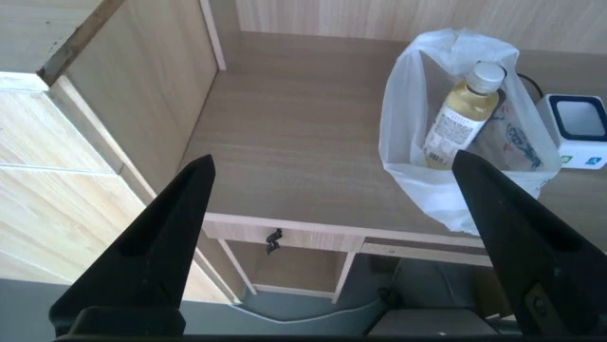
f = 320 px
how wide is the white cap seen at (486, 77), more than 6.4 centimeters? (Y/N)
N
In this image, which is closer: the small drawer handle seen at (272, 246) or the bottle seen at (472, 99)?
the bottle
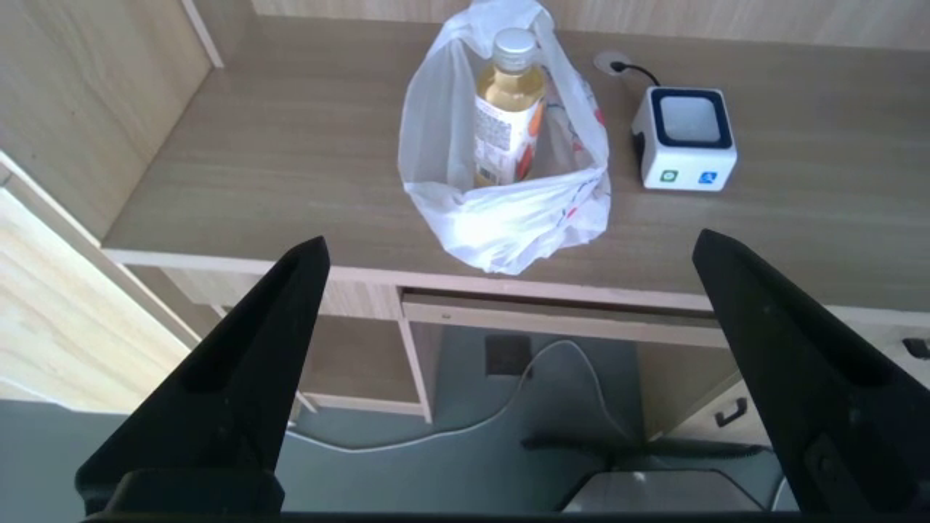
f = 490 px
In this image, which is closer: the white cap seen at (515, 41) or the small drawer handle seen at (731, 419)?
the white cap
